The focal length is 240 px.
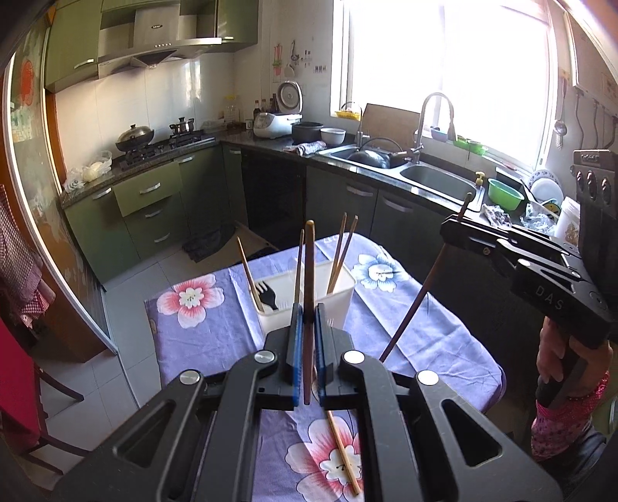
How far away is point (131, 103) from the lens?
125.6cm

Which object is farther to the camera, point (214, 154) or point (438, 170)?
point (214, 154)

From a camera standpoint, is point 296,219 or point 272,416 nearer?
point 272,416

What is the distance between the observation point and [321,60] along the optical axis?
128.1 centimetres

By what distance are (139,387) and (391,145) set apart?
1935mm

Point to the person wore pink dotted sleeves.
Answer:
(566, 419)

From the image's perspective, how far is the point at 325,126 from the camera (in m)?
1.565

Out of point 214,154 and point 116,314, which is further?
point 214,154

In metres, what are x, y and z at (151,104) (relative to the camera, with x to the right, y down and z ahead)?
(-1.325, -1.271, 1.405)

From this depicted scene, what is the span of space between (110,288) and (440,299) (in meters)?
2.180

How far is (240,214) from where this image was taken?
1874mm

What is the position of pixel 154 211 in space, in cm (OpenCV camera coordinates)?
(-109.2, -29.4, 142.9)

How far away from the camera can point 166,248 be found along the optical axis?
5.438ft

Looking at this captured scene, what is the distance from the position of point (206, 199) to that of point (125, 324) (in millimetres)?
1124

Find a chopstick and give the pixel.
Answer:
(309, 270)

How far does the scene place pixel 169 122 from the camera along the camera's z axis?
1.621m

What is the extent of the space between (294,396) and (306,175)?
117.3 centimetres

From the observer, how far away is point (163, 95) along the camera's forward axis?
4.726 feet

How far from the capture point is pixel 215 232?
194.4 cm
